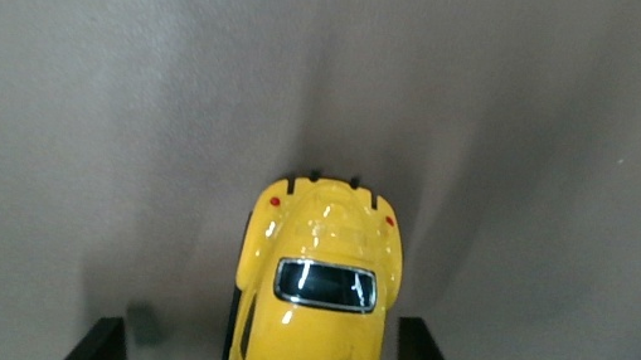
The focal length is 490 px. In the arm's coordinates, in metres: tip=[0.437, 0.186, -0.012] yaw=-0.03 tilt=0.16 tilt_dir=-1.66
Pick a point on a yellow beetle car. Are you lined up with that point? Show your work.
Yellow beetle car: pixel (314, 341)
Spot straight below the gripper: (262, 329)
Offset right in the picture ≈ 0.016 m
Offset up in the picture ≈ 0.024 m (measured in the arm's xy plane; from this camera angle, the point appears below the landing spot)
Picture right, in the arm's axes = (cos(yaw), sin(yaw)) = (cos(-0.03), sin(-0.03)) = (1.000, -0.030)
Picture up, in the arm's axes = (-sin(yaw), cos(yaw)) = (0.030, 1.000)
Move = offset right × picture right + offset up × picture up = 0.016 × (1.000, -0.030) + 0.024 × (0.030, 1.000) = (0.017, 0.024) m
New position = tip + move = (0.437, 0.186) + (0.017, 0.024) = (0.454, 0.210) m
Distance to move = √(0.017² + 0.024²) = 0.029 m
Lined up (within 0.02 m)? 0.029 ≥ 0.02, so no
